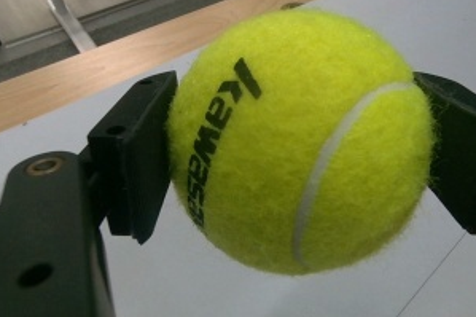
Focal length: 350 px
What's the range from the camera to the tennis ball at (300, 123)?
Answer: 7.1 centimetres from the camera.
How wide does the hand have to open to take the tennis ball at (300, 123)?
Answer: 6.5 centimetres, roughly.
